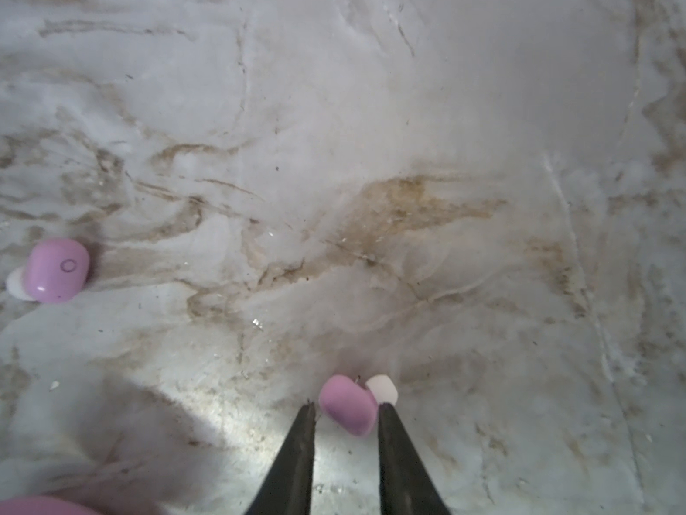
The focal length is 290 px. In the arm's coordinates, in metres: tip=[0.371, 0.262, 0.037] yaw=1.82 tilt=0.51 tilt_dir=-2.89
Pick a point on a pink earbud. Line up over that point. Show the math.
Pink earbud: at (349, 411)
Where the gripper would land: (343, 409)
Error right in the image ~ 0.002 m
Error up in the image ~ 0.000 m
Image right, in the arm's axes = (cos(yaw), sin(yaw)) = (cos(1.82), sin(1.82)) = (-0.247, 0.969)
Image up, in the arm's axes = (-sin(yaw), cos(yaw)) = (-0.969, -0.247)
Move = error right * image right + error up * image up = 0.002 * (-0.247, 0.969) + 0.000 * (-0.969, -0.247) = (0.000, 0.002) m
Goal = tip + move = (0.371, 0.262) + (0.000, 0.002) = (0.371, 0.264) m
Length of the move = sqrt(0.000**2 + 0.002**2) = 0.002 m
Lined up before the move (within 0.02 m)? 0.002 < 0.02, so yes
